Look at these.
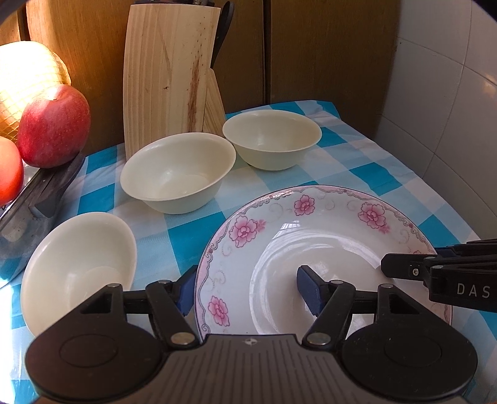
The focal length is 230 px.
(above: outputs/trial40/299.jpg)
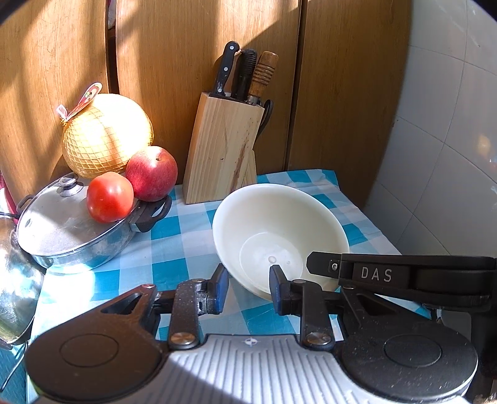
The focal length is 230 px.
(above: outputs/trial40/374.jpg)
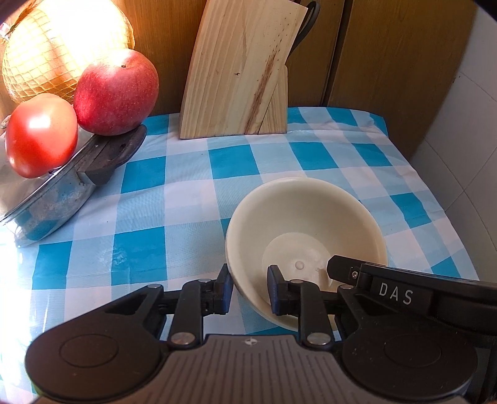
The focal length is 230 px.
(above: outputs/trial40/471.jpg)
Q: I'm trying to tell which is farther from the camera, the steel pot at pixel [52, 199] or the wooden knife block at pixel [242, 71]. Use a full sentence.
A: Of the pair the steel pot at pixel [52, 199] and the wooden knife block at pixel [242, 71], the one farther out is the wooden knife block.
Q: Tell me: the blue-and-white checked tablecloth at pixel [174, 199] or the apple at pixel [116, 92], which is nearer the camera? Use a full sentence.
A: Of the blue-and-white checked tablecloth at pixel [174, 199] and the apple at pixel [116, 92], the lower depth value goes to the apple.
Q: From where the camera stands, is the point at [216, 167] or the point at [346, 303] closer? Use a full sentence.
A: Comparing the point at [216, 167] with the point at [346, 303], the nearer to the camera is the point at [346, 303].
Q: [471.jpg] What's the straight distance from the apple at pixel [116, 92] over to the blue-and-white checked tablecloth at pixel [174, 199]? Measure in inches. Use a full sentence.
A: Between the apple at pixel [116, 92] and the blue-and-white checked tablecloth at pixel [174, 199], the distance is 5.0 inches.
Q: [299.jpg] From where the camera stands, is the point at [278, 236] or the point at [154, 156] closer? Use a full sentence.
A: Weighing the point at [278, 236] against the point at [154, 156] for camera distance, the nearer is the point at [278, 236].
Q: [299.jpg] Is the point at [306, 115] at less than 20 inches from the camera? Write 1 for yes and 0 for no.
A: 1
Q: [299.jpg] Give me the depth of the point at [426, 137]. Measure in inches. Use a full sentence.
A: The camera is separated from the point at [426, 137] by 17.2 inches.
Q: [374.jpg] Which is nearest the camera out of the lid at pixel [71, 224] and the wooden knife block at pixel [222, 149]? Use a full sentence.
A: Of the lid at pixel [71, 224] and the wooden knife block at pixel [222, 149], the shallower in depth is the lid.
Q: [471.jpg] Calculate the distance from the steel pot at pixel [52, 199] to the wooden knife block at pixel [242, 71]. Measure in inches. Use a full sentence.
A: In the real scene, the steel pot at pixel [52, 199] and the wooden knife block at pixel [242, 71] are separated by 9.9 inches, point to point.
